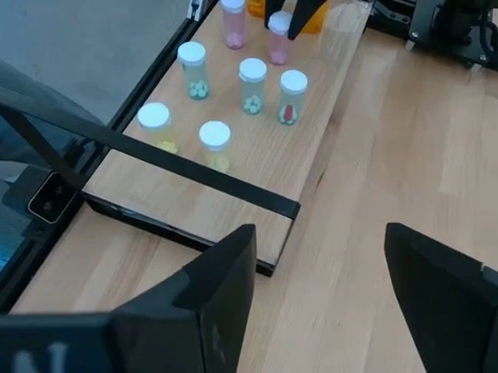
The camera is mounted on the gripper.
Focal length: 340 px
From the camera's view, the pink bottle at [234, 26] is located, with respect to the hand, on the left.
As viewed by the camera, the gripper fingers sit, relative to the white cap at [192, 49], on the right.
